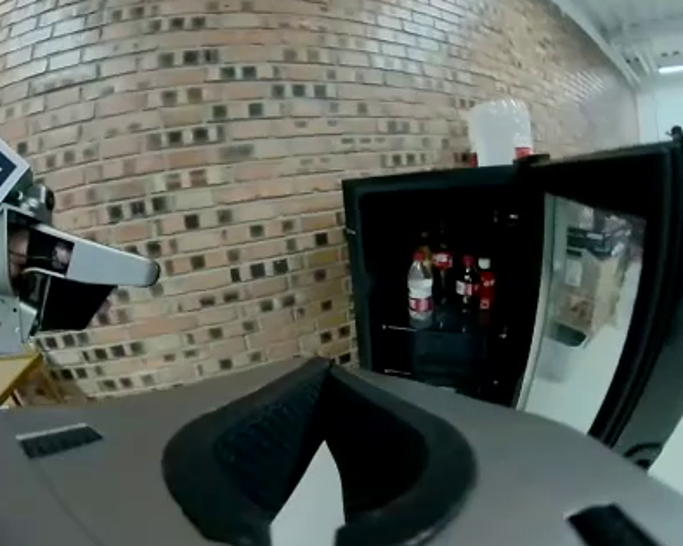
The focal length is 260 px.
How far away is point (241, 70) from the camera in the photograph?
0.60 metres

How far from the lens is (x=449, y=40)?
2.697ft

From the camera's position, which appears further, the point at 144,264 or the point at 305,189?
the point at 305,189

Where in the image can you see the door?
(673, 297)

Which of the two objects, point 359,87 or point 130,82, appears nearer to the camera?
point 130,82

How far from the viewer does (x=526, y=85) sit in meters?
1.08

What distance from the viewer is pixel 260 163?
2.313 ft

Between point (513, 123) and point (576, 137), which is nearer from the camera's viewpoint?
point (513, 123)

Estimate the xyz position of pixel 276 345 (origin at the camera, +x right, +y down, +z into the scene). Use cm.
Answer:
(-22.1, 25.4, 89.2)

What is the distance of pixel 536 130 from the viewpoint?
1.19m

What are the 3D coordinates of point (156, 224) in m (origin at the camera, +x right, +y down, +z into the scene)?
(-0.522, -0.120, 0.639)

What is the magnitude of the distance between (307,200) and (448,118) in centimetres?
69.7

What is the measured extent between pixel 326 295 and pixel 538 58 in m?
1.94

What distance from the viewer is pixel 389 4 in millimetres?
680

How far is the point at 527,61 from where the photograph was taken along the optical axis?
105.0 cm

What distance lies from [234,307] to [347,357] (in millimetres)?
477

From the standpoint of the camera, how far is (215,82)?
580 millimetres

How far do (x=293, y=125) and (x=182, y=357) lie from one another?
0.82 metres
